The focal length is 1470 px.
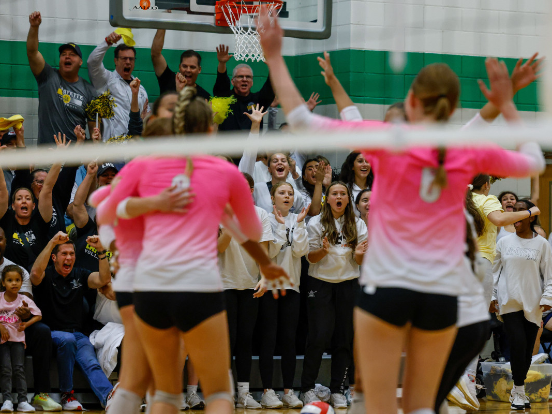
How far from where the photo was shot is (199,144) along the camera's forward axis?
5874 mm

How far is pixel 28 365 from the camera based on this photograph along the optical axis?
45.1 feet

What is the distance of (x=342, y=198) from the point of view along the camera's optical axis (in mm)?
14300

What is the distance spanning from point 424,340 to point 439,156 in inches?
28.0

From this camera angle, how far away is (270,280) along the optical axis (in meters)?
7.14

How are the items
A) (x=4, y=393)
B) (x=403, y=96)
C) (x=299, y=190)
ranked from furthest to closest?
(x=403, y=96) → (x=299, y=190) → (x=4, y=393)

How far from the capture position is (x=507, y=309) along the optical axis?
14634mm

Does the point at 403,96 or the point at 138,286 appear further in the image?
the point at 403,96

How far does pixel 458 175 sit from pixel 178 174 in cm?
122

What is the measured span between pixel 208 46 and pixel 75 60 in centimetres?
361

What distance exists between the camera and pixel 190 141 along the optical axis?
607 cm

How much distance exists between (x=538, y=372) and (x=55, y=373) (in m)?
5.14

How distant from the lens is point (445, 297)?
556 centimetres

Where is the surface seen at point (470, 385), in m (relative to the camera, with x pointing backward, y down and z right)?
(-14.11, 1.72, 1.87)

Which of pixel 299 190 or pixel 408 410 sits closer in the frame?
pixel 408 410

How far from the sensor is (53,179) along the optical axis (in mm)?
14491

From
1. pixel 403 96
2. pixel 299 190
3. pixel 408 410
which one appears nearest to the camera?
pixel 408 410

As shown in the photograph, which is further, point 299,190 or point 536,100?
point 536,100

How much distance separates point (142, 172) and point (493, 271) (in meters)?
9.76

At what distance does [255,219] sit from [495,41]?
14.8 metres

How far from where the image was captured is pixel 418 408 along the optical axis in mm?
5772

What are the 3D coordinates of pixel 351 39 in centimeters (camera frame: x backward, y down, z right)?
(-2024, -231, 104)

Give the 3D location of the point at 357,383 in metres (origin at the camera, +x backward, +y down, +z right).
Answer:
(-7.34, 0.88, 0.41)
